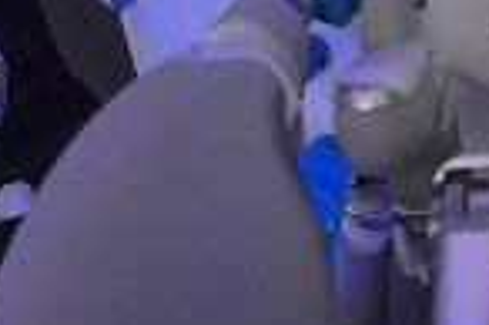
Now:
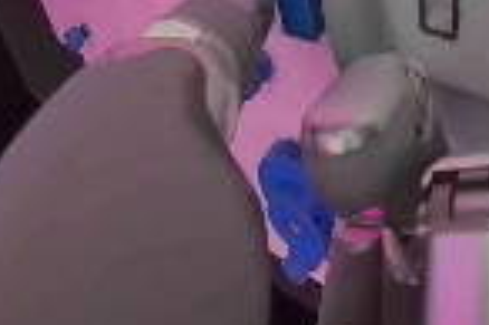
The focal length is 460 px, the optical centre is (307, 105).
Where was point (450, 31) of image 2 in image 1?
out of view
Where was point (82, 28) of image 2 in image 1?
out of view
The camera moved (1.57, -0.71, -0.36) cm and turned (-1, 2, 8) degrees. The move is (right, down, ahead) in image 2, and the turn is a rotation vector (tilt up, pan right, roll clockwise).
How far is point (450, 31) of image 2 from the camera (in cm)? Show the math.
Same point in image 1: out of view, so can't triangulate
Estimated depth ~ 12.3 cm
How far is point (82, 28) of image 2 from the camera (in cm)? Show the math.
Same point in image 1: out of view, so can't triangulate
Estimated depth ~ 27.5 cm
